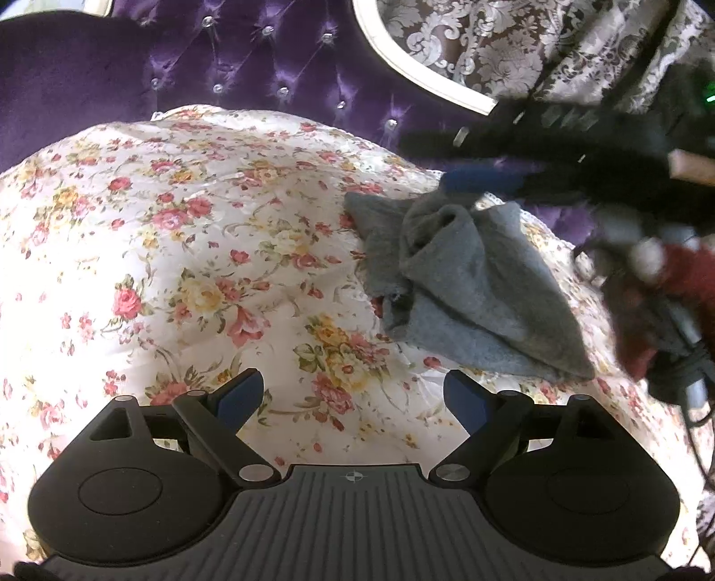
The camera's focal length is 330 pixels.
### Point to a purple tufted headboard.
[250, 76]

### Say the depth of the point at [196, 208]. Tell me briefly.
22.4 centimeters from the camera.

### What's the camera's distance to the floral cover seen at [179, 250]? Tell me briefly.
19.3 centimeters, roughly.

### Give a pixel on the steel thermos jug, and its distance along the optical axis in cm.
I'd need a view that shows the steel thermos jug, and this one doesn't.

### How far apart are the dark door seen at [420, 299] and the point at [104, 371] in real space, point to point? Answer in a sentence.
I can't answer that: there isn't a dark door in the photo.

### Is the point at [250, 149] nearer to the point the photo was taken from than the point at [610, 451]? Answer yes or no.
No.

